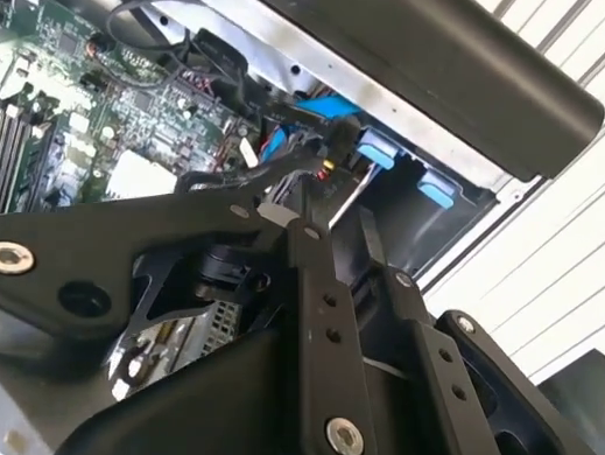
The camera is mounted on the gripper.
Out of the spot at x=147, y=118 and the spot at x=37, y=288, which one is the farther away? spot at x=147, y=118
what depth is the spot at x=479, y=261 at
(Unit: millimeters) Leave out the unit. 401
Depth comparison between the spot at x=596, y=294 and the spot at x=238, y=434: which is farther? spot at x=596, y=294
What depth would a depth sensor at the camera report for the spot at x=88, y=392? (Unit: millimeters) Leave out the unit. 69
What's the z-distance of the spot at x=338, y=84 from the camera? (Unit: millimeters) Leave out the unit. 166
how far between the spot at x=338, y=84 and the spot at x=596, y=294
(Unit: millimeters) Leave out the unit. 360
